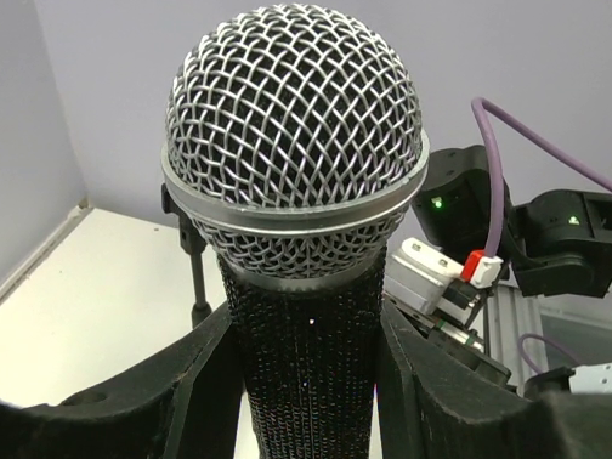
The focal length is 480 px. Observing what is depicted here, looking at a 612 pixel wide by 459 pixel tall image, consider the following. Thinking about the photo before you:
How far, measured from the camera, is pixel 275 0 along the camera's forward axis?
614mm

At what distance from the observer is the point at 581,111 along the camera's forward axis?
0.60 meters

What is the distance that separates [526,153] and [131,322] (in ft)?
2.01

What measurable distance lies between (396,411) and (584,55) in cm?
61.5

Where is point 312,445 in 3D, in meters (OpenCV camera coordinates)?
(0.002, 0.060, 0.130)

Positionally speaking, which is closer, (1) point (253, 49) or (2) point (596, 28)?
(1) point (253, 49)

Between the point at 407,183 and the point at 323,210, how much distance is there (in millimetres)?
17

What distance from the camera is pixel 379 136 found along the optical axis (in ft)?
0.26

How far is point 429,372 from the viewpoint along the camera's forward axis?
8.6 centimetres

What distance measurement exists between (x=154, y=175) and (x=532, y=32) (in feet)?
2.02

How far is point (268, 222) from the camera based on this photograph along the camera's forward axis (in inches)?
3.14

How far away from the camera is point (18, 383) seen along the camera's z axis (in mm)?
609

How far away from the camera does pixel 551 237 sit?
0.34 metres

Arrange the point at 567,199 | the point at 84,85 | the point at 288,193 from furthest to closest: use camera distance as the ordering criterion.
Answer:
1. the point at 84,85
2. the point at 567,199
3. the point at 288,193

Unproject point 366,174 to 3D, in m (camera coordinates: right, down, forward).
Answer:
(0.010, -0.009, 0.080)

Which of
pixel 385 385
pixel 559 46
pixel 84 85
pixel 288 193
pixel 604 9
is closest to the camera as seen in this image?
pixel 288 193

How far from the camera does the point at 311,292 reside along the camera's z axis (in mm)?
96

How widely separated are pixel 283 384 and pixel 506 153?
2.081ft

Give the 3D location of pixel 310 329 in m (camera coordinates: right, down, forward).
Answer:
(0.001, 0.022, 0.103)

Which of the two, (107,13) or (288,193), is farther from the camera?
(107,13)

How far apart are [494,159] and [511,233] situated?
0.08 metres

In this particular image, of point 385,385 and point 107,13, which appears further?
point 107,13

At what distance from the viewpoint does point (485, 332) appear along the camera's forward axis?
0.74 m
